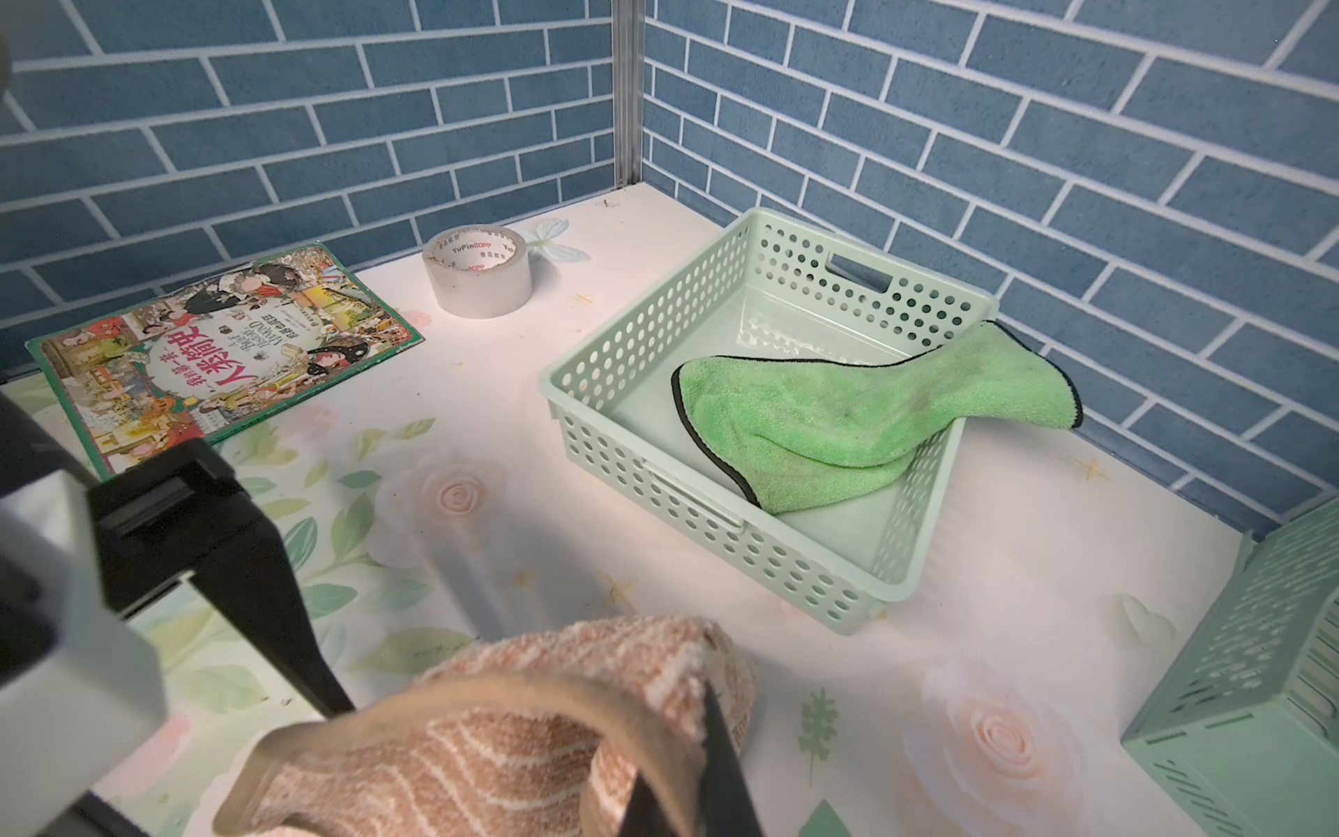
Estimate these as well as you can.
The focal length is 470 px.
**Can you tell me if the tape roll @ x=481, y=251 is narrow enough for a gripper that opens to 6.4 cm?**
No.

**In the photo, does the pale green basket @ x=1229, y=730 lie right or left of the tape roll @ x=481, y=251?**
Right.

**Benchmarked against the tape roll @ x=481, y=251, is the pale green basket @ x=1229, y=730 farther or closer from the viewer's standpoint?**
Closer.

**Against the tape roll @ x=481, y=251, is the pale green basket @ x=1229, y=730 down or up in the picture?**
Down.

